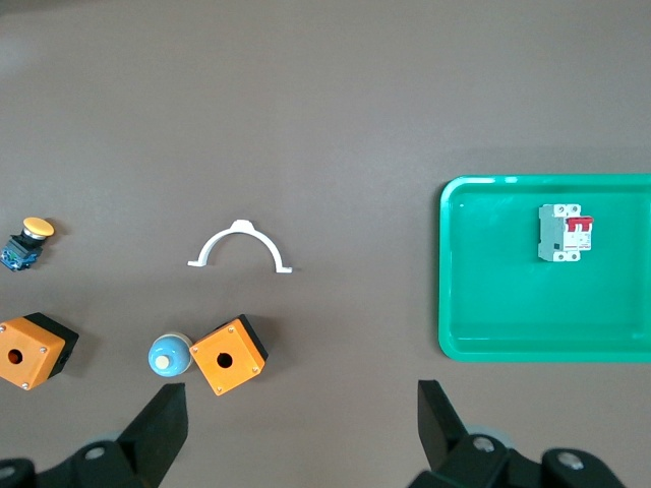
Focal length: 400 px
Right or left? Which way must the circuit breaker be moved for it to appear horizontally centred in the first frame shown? left
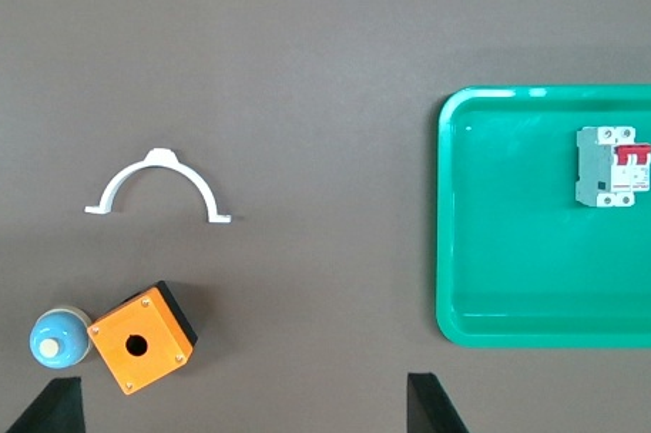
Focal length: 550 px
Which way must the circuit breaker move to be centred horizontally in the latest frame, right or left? left
